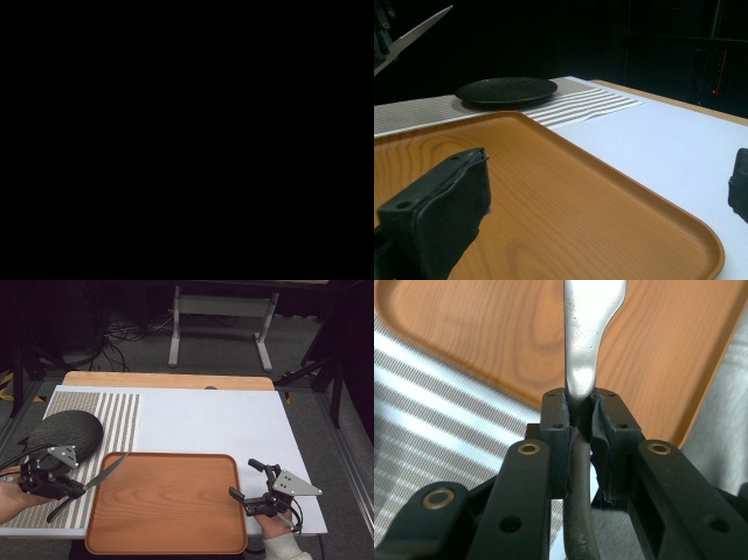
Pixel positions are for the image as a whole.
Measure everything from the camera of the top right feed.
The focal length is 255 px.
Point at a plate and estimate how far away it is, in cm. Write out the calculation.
Pixel: (505, 90)
Edges: (456, 96), (556, 87)
Size in the image = √((556 - 456)² + (96 - 87)²) = 100 px
Real size ≈ 20.8 cm
Depth = focal length × real size / size in the image = 255 × 20.8 / 100 = 53.0 cm
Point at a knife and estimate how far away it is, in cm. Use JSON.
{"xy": [398, 45], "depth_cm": 31.9}
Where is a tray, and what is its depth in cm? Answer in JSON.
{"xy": [560, 192], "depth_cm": 24.9}
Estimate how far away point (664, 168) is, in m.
0.301
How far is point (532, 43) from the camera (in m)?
0.838
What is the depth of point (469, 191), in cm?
7.5
